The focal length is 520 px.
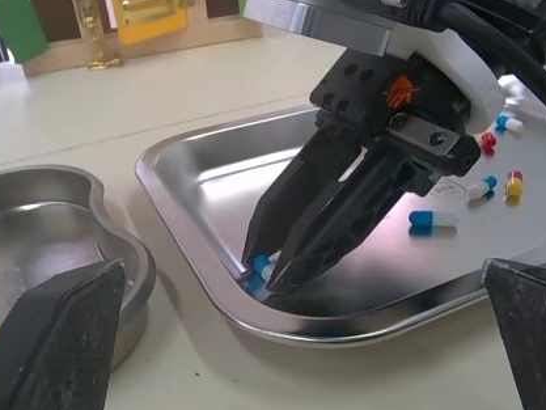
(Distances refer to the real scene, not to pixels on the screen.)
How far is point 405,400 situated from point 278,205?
3.88 inches

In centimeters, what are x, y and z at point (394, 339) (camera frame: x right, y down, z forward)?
(4.4, 4.8, 18.2)

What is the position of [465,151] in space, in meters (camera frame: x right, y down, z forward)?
(0.066, -0.018, 0.177)

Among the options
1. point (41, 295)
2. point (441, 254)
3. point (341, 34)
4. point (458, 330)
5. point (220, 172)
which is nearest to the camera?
point (41, 295)

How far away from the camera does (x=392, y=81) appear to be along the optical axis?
0.186m

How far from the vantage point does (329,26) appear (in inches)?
5.95

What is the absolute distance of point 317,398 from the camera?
163 mm

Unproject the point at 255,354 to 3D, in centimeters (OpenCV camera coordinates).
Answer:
(-0.6, 5.3, 18.0)

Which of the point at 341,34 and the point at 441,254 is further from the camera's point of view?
the point at 441,254

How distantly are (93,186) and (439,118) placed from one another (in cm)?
17.4

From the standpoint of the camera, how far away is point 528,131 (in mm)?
354

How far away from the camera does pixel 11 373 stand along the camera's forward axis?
0.196 feet

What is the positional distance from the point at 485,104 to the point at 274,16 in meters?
0.084

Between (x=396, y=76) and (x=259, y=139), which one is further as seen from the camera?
(x=259, y=139)

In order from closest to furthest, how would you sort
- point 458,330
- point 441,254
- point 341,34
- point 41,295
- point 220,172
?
point 41,295 < point 341,34 < point 458,330 < point 441,254 < point 220,172

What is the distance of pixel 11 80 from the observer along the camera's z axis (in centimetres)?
57.9

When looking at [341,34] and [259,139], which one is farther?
[259,139]

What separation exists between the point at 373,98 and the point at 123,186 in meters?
0.179

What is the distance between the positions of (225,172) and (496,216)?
16.1cm

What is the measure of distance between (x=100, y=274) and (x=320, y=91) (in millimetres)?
143

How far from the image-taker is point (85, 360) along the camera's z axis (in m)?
0.078

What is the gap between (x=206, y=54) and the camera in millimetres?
620

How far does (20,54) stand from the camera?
562 millimetres
